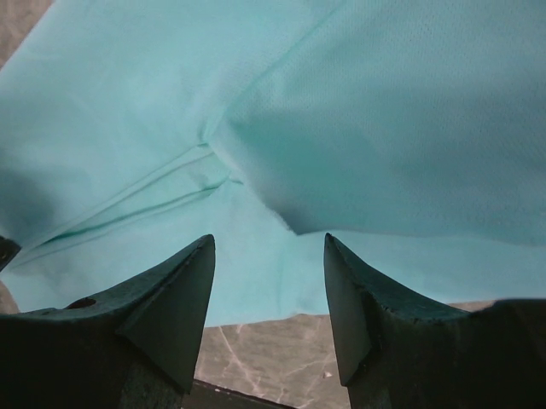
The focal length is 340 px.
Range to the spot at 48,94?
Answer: 212 millimetres.
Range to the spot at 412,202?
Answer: 170 millimetres.
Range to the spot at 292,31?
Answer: 145 millimetres.
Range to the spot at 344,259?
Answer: 110 millimetres.
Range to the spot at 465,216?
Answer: 165 millimetres.
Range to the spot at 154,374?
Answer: 80 millimetres.
